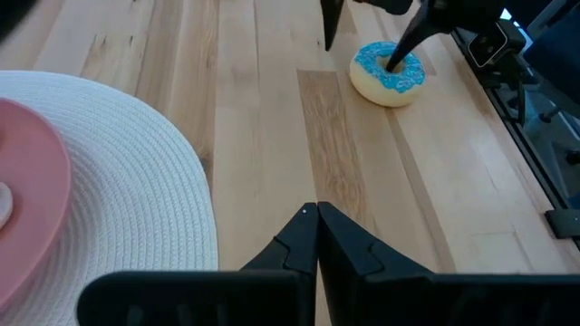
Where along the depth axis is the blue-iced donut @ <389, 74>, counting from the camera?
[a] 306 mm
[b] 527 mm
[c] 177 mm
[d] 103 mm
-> a
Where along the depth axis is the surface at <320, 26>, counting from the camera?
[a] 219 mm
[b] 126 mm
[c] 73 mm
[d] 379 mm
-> d
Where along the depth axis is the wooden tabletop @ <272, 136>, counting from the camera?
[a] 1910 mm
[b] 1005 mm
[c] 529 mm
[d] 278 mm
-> d
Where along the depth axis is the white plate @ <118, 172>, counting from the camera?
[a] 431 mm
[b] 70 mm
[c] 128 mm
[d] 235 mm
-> d
